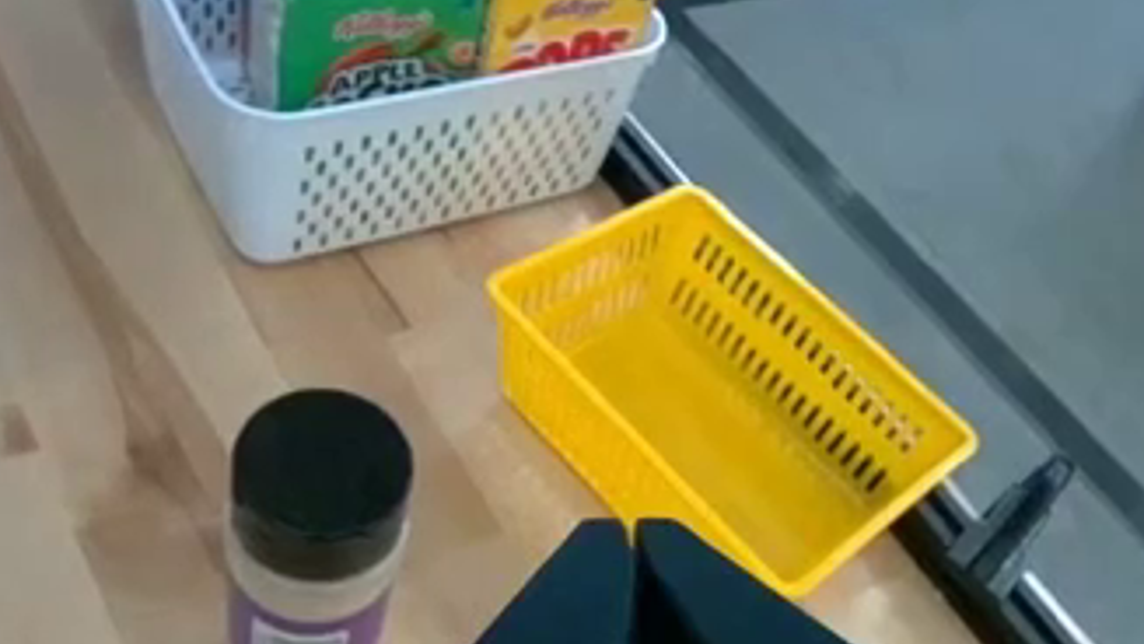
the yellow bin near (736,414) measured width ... 6.3 inches
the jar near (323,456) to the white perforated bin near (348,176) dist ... 6.9 inches
